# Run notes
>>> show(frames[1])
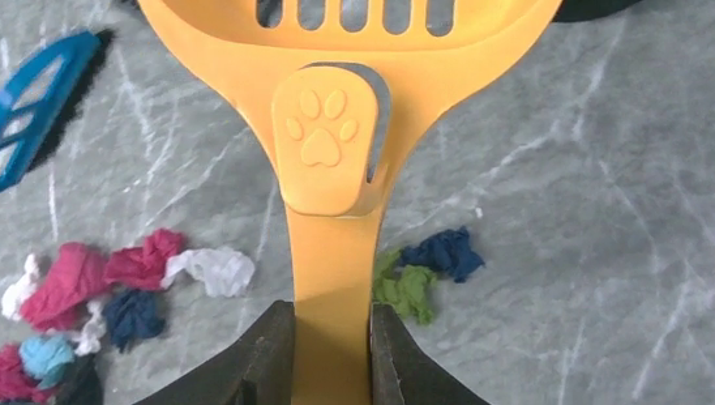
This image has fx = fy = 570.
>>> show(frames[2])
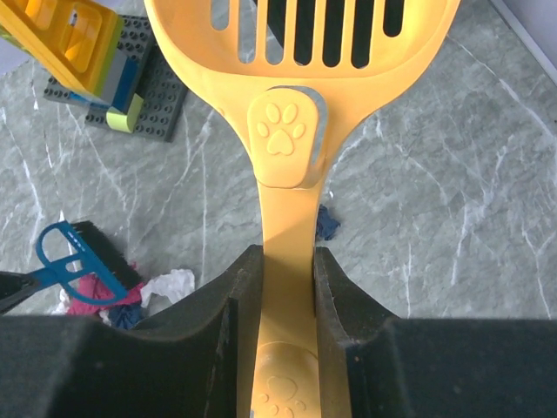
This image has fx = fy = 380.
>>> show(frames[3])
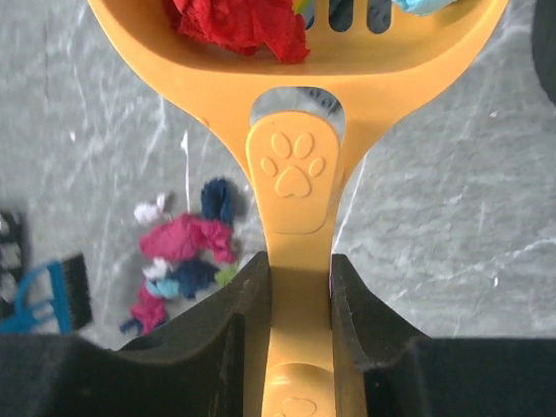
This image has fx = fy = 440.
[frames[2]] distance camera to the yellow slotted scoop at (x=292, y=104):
10.9 centimeters
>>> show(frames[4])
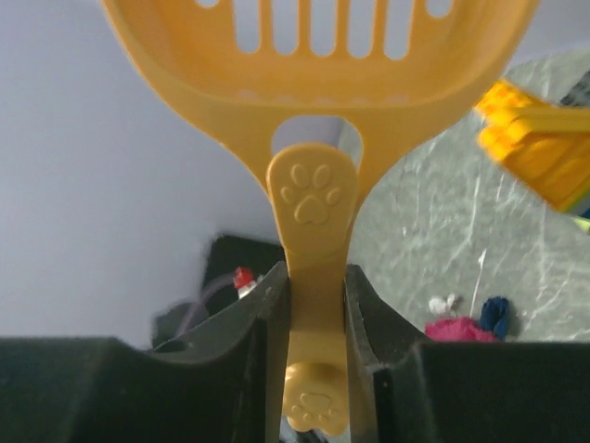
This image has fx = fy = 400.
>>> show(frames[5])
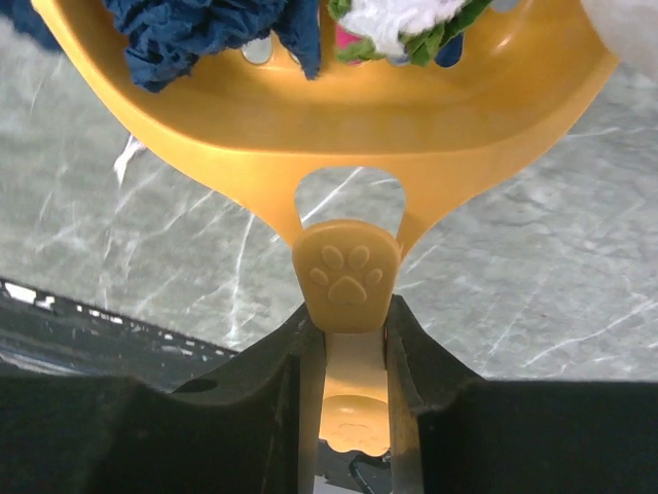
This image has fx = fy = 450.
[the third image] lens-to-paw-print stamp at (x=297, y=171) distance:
10.8 centimeters
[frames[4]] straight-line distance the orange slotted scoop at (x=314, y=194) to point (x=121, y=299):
87.1 centimeters
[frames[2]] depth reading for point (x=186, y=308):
8.7 centimeters
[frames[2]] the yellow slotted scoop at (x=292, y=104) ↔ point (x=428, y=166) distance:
32.8 centimeters
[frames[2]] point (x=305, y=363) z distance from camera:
13.4 centimeters
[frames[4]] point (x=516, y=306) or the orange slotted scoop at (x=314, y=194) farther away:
point (x=516, y=306)
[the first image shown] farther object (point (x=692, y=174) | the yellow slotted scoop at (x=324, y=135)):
point (x=692, y=174)
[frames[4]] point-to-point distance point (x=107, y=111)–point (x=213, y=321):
85.9 centimeters
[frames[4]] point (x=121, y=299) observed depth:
88.0 centimeters
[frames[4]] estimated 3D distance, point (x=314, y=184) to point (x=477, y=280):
51.2 centimeters
